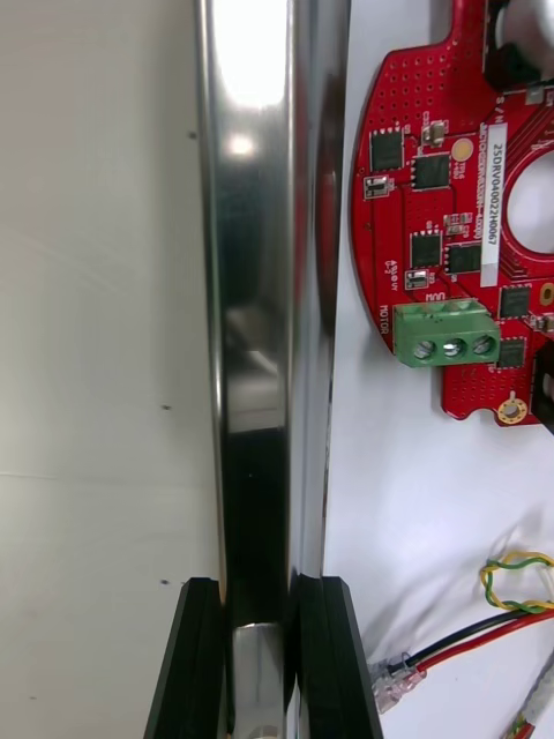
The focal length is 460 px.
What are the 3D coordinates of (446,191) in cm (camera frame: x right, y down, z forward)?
(4.0, -4.0, 10.1)

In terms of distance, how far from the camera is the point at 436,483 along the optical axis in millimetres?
129

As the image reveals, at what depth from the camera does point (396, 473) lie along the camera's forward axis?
128mm

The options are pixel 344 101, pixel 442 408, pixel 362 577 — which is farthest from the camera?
pixel 362 577

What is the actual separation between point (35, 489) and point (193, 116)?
0.109 metres

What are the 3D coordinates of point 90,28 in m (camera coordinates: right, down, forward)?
(-0.036, -0.069, 0.091)

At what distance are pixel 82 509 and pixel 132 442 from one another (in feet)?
0.096

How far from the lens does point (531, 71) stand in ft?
0.281

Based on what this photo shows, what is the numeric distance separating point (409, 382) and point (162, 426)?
0.066m

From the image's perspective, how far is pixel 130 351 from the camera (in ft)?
0.378

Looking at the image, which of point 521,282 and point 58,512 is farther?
point 58,512

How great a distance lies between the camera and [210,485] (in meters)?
0.129

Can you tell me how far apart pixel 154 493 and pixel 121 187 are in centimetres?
8.1

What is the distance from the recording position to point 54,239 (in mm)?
106

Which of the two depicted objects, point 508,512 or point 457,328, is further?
point 508,512

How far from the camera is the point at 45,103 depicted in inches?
3.79

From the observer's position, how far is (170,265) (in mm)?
107
